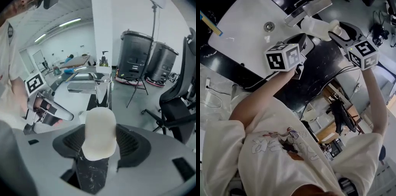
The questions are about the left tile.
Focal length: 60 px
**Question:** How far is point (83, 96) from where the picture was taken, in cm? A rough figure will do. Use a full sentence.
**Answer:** Seen from the camera, point (83, 96) lies at a depth of 34cm.

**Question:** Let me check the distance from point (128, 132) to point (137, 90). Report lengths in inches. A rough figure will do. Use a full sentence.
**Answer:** Between point (128, 132) and point (137, 90), the distance is 50in.

